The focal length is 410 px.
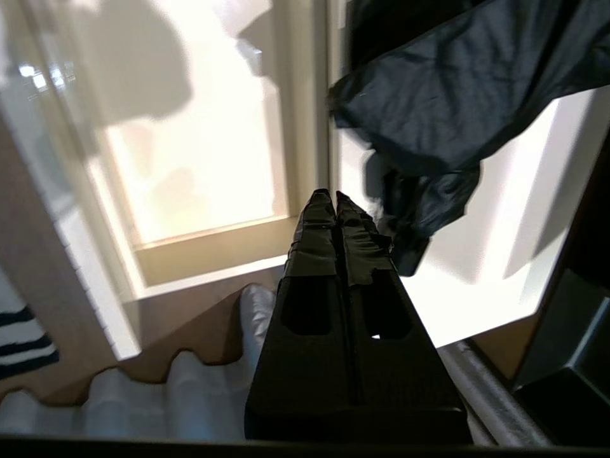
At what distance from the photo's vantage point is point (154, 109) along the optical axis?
1.203 ft

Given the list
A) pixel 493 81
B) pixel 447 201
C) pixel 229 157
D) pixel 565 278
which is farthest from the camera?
pixel 565 278

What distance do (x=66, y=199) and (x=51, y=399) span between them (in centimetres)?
81.6

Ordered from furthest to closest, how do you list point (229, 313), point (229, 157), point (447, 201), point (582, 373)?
point (229, 313)
point (582, 373)
point (229, 157)
point (447, 201)

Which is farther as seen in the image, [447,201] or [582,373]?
[582,373]

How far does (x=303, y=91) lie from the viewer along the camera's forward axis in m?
0.375

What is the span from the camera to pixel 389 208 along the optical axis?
1.093ft

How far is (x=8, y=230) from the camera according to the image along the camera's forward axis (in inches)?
25.75

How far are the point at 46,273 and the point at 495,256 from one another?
0.723 metres

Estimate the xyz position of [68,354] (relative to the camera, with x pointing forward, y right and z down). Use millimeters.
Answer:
(819, -486, 257)

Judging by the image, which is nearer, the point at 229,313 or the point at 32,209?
the point at 32,209

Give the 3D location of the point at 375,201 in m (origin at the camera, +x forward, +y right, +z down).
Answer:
(0.350, 0.059, -0.023)

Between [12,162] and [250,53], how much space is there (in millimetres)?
464

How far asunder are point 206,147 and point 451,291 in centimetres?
30.8

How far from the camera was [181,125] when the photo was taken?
0.384m

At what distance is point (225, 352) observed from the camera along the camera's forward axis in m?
0.990

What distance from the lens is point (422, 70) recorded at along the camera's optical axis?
0.750 feet

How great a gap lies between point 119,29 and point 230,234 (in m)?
0.223

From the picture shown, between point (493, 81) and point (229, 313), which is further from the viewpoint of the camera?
point (229, 313)

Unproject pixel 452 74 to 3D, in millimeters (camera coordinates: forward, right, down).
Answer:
(231, 82, -87)

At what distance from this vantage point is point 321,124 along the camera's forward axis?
1.196 feet

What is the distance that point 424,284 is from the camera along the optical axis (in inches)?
17.28

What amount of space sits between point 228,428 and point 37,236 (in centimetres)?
52.6
